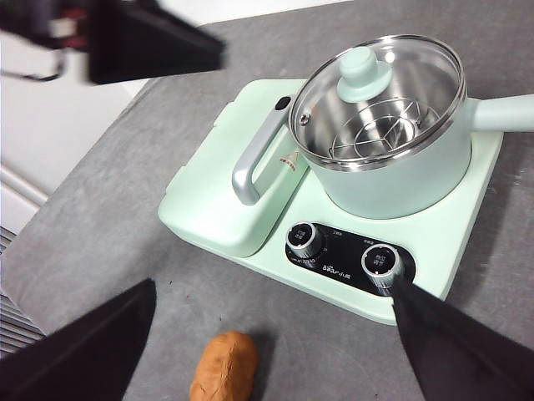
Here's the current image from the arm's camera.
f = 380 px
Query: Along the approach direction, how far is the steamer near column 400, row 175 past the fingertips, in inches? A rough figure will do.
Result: 8 in
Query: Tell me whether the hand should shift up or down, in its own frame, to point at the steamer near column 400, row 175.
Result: down
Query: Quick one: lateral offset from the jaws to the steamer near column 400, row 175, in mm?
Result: 105 mm to the right
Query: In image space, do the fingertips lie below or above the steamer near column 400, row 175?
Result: below
